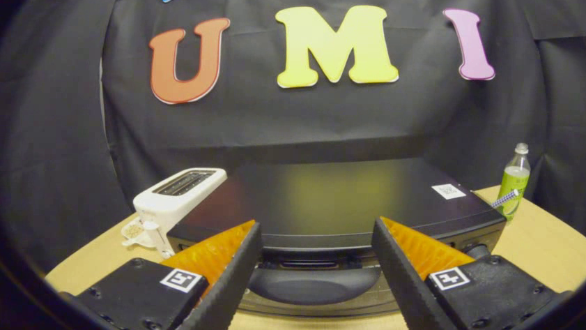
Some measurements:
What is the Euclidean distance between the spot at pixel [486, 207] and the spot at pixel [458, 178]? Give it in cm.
55.1 cm.
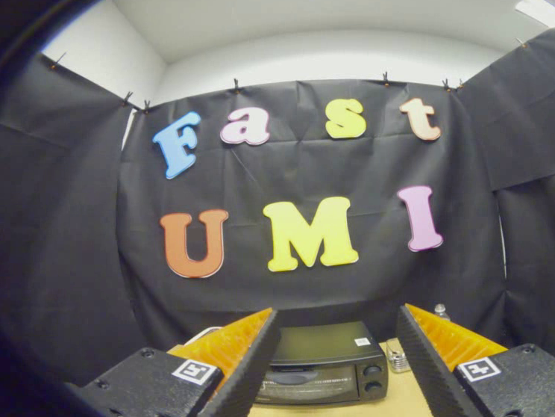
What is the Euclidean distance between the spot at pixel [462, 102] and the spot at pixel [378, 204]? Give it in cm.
100.0 cm.
